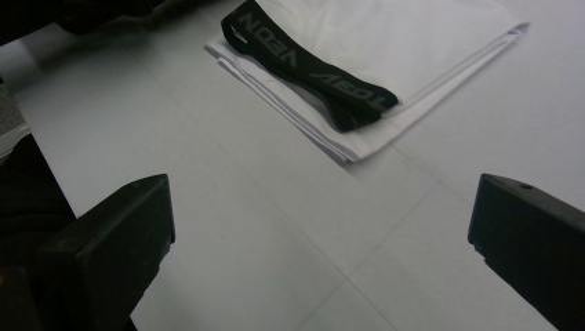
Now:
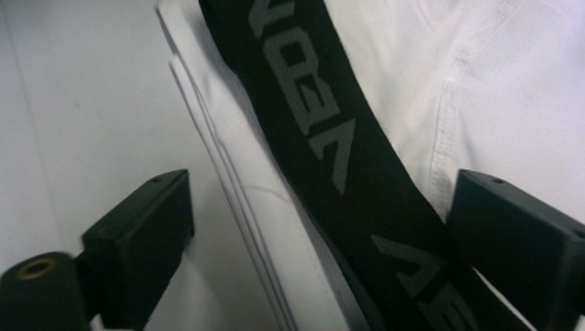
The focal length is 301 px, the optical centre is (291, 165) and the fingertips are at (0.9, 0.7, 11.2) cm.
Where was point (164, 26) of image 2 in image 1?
[211, 50]
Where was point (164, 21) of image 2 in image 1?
[211, 48]
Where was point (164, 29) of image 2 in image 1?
[212, 51]
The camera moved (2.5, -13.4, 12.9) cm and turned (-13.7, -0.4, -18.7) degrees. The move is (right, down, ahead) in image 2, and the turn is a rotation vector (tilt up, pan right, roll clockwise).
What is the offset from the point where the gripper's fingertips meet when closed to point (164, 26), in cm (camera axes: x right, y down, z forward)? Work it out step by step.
Match in image 1: (211, 50)
Lens distortion: small
Corrected for the turn = (211, 50) rotated by (13.7, 0.4, 18.7) degrees = (262, -65)
Shift in x = 262 - 164 = 98 px
Pixels from centre = 262 - 291 = -29 px
Depth = (focal length * move right - pixels from centre * move ahead) / shift = (301 * 2.5 - (-29) * 12.9) / 98 = (752.5 - (-374.1)) / 98 = 1126.6 / 98 = 11.5 cm
Right of the camera = (x - centre x) * depth / focal length = (164 - 291) * 11.5 / 301 = -4.9 cm
Down from the camera = (y - centre y) * depth / focal length = (26 - 165) * 11.5 / 301 = -5.3 cm
Offset = (right, down, depth) - fingertips = (-4.9, -5.3, 11.5) - (0.9, 0.7, 11.2) = (-5.8, -6.0, 0.3) cm
Would closing now pinch that exact spot? no
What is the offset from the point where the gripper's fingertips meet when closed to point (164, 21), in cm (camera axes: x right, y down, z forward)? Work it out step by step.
Match in image 1: (211, 48)
Lens distortion: small
Corrected for the turn = (211, 48) rotated by (13.7, 0.4, 18.7) degrees = (262, -67)
Shift in x = 262 - 164 = 98 px
Pixels from centre = 262 - 291 = -29 px
Depth = (focal length * move right - pixels from centre * move ahead) / shift = (301 * 2.5 - (-29) * 12.9) / 98 = (752.5 - (-374.1)) / 98 = 1126.6 / 98 = 11.5 cm
Right of the camera = (x - centre x) * depth / focal length = (164 - 291) * 11.5 / 301 = -4.9 cm
Down from the camera = (y - centre y) * depth / focal length = (21 - 165) * 11.5 / 301 = -5.5 cm
Offset = (right, down, depth) - fingertips = (-4.9, -5.5, 11.5) - (0.9, 0.7, 11.2) = (-5.8, -6.2, 0.3) cm
Would closing now pinch that exact spot? no
